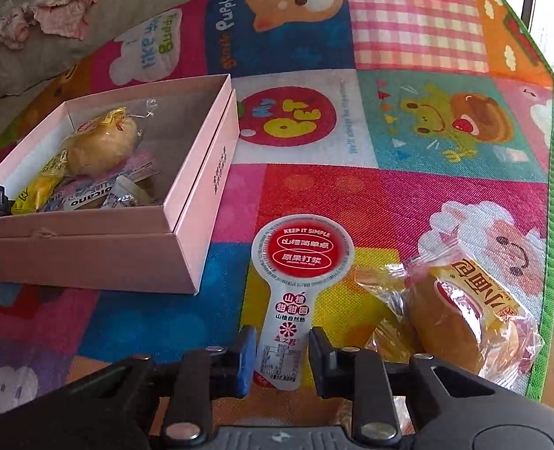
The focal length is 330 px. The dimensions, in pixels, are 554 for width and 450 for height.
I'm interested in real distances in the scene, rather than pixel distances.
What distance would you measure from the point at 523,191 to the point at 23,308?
445 millimetres

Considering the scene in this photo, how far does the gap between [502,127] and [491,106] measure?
37 mm

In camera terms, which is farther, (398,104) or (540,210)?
(398,104)

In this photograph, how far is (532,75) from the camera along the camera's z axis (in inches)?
13.71

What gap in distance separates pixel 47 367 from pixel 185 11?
0.485 m

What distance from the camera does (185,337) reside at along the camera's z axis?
175 mm

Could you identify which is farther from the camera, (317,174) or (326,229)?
(317,174)

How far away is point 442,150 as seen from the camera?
304mm

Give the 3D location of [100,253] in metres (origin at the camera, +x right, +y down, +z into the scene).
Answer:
(-0.102, 0.015, 0.173)

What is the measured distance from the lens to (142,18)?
35.46 inches

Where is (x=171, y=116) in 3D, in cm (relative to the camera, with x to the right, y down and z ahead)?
(-10.8, -11.3, 31.7)

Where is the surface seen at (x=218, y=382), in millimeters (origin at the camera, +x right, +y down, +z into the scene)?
(-17, 46, 88)

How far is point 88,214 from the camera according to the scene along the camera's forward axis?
155mm

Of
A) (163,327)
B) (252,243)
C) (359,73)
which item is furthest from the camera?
(359,73)

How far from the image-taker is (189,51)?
1.367 ft

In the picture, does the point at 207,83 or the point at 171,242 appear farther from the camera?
the point at 207,83

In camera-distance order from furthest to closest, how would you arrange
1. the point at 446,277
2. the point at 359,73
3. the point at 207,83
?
the point at 359,73 > the point at 207,83 > the point at 446,277

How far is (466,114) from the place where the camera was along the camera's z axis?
33.4 centimetres

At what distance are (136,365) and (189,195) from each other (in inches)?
4.70

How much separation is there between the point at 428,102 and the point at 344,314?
30.0cm

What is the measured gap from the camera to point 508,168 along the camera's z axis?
0.922ft

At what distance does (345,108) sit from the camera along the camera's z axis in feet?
1.190

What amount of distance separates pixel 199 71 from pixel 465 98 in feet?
1.161
